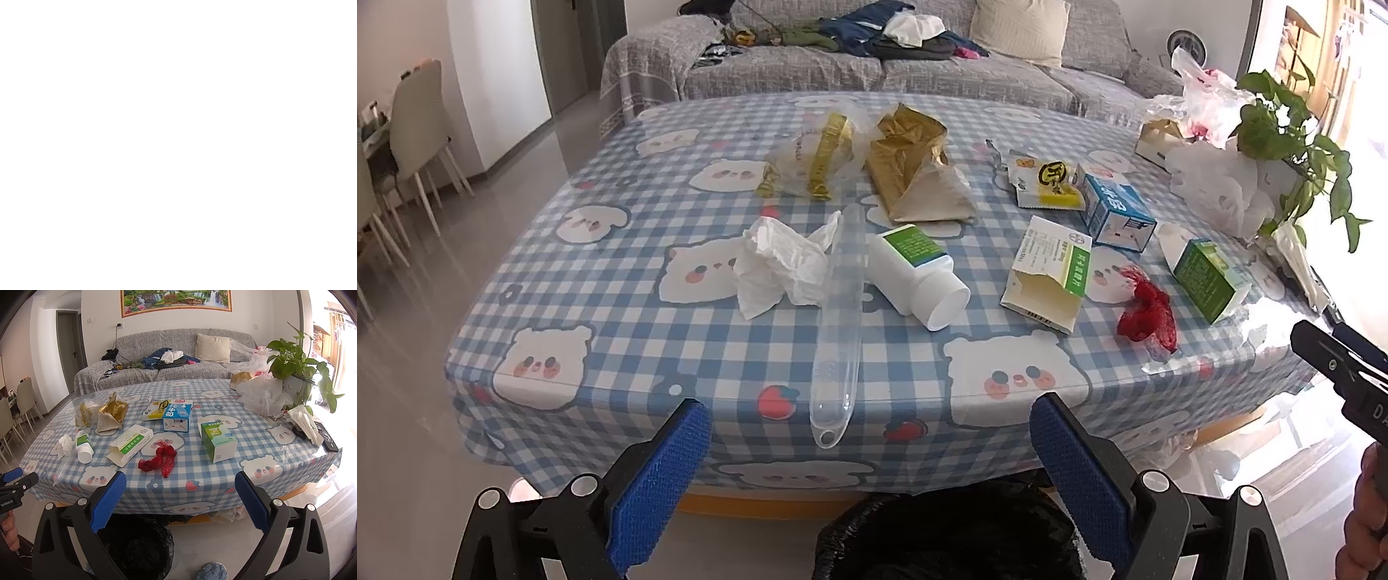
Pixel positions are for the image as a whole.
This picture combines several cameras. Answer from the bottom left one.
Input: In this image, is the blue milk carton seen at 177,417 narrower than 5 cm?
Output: No
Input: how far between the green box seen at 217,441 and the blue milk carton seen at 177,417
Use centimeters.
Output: 11.8 cm
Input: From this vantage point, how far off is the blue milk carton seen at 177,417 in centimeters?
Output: 32.0 cm
